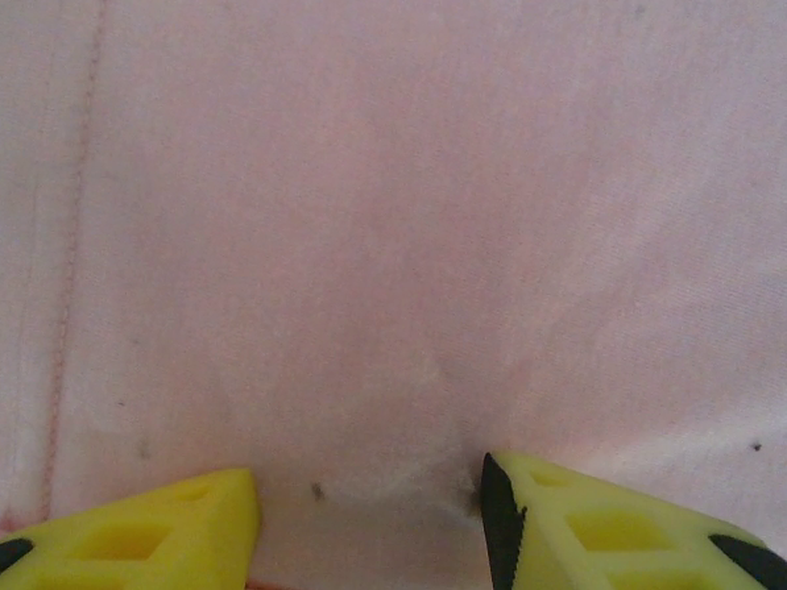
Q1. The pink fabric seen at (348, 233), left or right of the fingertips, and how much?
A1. 0.3 cm to the left.

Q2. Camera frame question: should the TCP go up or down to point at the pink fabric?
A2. Up.

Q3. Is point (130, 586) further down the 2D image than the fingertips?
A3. Yes.

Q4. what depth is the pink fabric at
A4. 8.9 cm.

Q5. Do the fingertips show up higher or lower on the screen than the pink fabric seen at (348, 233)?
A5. Lower.

